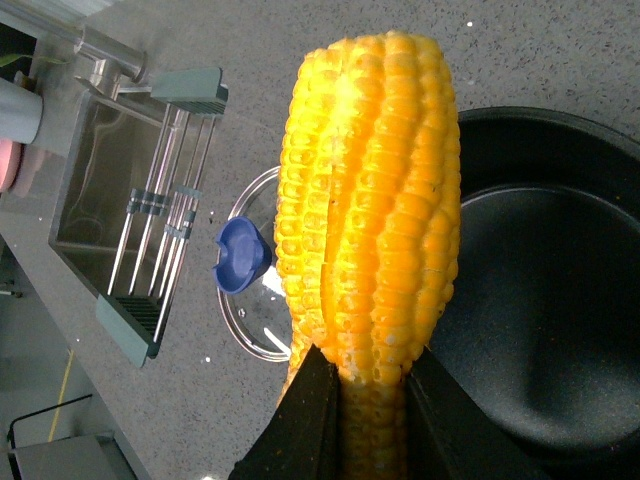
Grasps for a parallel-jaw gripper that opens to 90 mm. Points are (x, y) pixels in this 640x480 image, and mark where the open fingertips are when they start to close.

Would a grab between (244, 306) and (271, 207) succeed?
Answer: Yes

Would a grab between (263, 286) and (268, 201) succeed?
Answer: No

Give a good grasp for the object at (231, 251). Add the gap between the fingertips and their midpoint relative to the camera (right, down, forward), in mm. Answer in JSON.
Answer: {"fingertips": [[254, 308], [270, 209]], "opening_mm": 83, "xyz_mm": [-48, 12, 333]}

